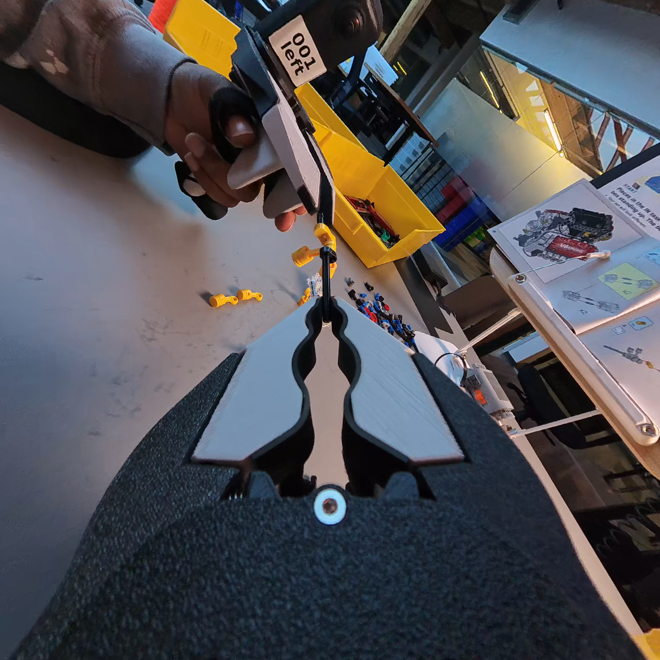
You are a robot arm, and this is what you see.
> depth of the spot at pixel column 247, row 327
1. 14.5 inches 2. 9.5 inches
2. 9.5 inches
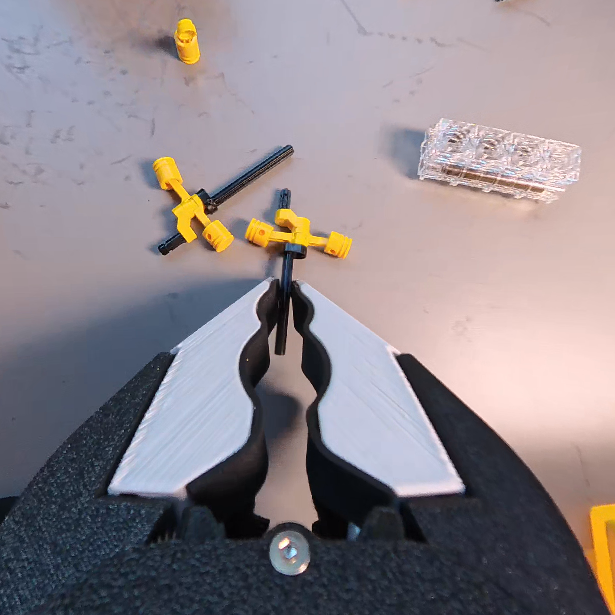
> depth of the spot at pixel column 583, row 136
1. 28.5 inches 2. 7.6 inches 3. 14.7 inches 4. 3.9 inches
2. 7.6 inches
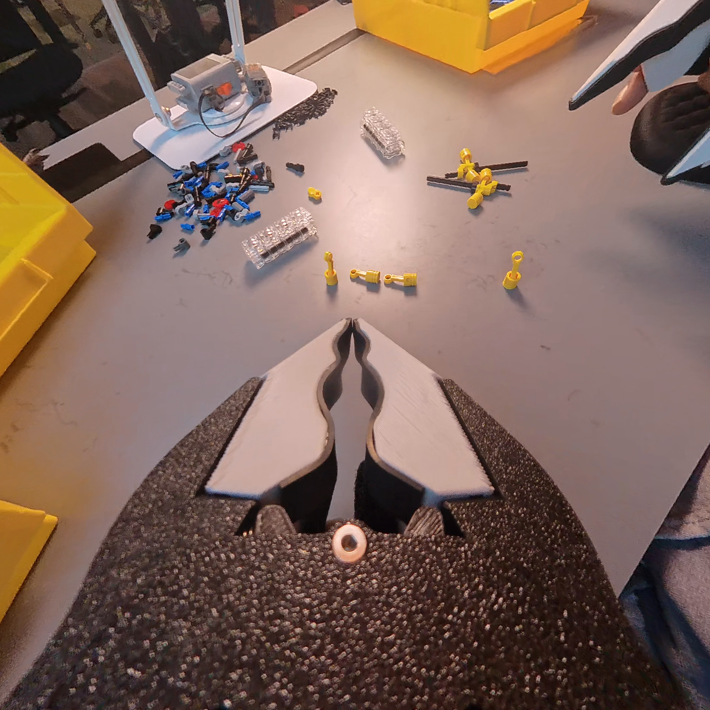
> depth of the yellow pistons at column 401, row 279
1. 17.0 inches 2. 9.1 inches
2. 9.1 inches
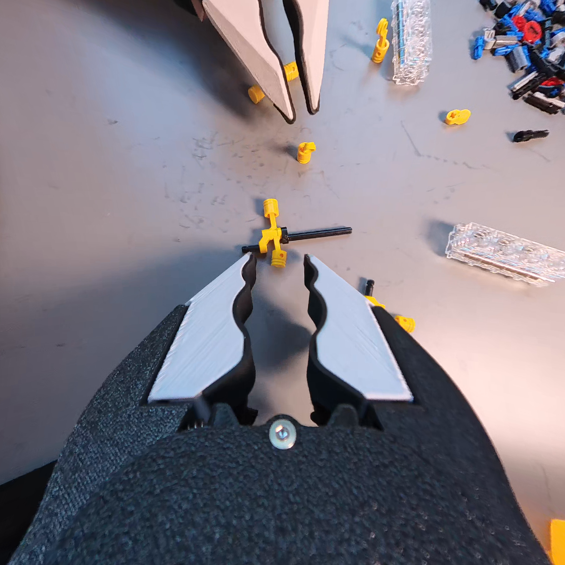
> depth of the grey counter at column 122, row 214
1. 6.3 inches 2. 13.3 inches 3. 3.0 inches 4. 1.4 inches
1. 6.3 inches
